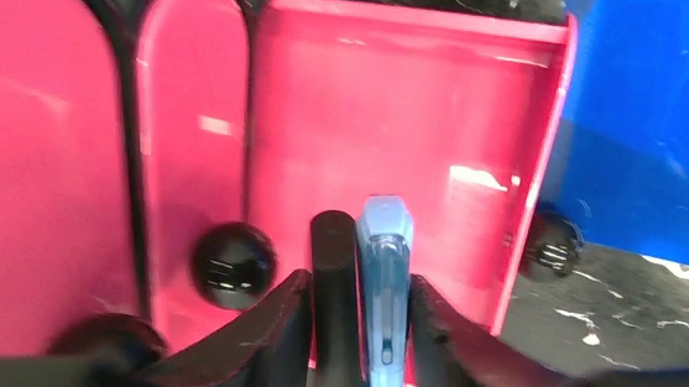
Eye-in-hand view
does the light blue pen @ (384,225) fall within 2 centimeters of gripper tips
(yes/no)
No.
